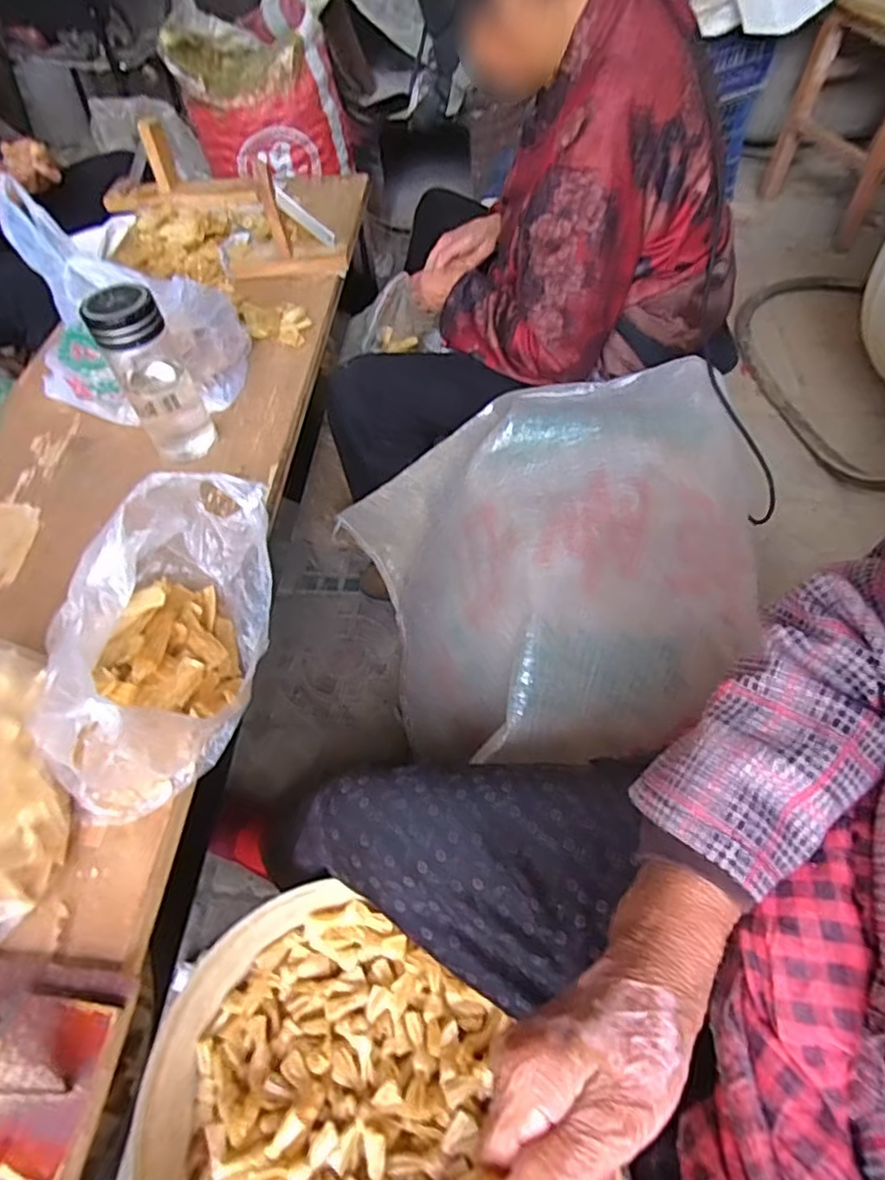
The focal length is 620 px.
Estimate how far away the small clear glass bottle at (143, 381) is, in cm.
64.8
